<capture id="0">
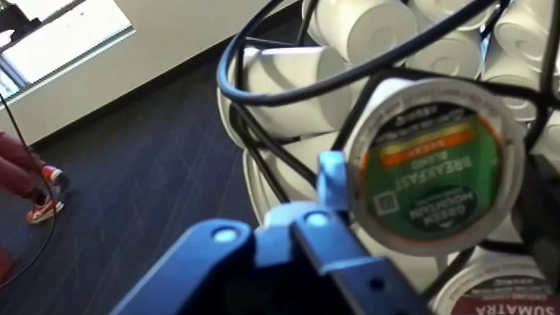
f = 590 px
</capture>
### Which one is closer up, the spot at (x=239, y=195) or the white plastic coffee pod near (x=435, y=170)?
The white plastic coffee pod near (x=435, y=170)

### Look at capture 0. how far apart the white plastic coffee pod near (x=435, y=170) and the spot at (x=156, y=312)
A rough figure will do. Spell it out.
Nine centimetres

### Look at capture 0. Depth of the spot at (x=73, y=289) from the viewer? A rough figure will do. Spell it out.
Two hundred ninety-three centimetres

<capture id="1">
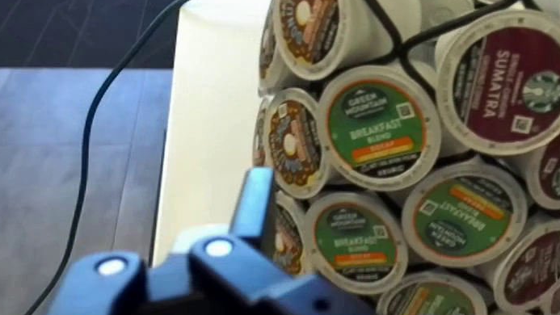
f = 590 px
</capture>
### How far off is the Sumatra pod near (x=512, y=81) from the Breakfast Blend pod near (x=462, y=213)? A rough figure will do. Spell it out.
Six centimetres

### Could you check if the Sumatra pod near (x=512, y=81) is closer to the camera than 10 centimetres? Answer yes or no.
No

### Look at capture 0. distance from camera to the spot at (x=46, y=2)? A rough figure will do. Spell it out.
Four hundred forty-nine centimetres

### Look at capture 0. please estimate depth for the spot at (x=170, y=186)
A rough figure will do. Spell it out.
Three hundred twenty centimetres

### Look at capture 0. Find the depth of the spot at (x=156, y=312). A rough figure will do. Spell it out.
Ten centimetres

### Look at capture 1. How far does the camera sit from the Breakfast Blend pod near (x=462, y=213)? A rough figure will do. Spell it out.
Twenty-three centimetres

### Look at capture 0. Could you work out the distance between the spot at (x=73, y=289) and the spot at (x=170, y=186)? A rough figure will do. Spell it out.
Sixty-seven centimetres

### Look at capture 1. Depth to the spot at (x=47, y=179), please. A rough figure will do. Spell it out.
One hundred seventy-five centimetres

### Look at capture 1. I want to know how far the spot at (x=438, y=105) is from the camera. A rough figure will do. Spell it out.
Twenty centimetres

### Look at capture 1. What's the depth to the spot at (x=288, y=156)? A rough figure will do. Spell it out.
Twenty-seven centimetres

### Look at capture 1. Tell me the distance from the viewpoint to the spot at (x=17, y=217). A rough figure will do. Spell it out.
One hundred sixty-two centimetres

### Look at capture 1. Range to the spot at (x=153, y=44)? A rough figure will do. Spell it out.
Two hundred forty-one centimetres

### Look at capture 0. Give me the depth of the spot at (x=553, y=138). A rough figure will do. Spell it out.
Twenty-one centimetres

